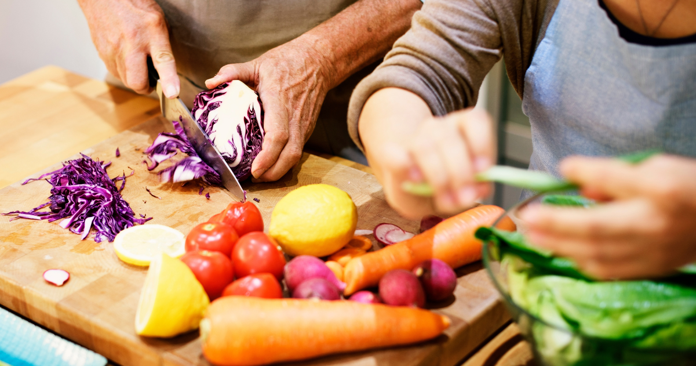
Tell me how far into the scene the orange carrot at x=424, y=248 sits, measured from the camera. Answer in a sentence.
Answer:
The orange carrot at x=424, y=248 has a depth from the camera of 714 millimeters.
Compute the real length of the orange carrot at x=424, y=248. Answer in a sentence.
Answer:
The actual length of the orange carrot at x=424, y=248 is close to 166 millimeters.
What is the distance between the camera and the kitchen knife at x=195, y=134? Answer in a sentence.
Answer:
From the lens, the kitchen knife at x=195, y=134 is about 909 millimeters away.
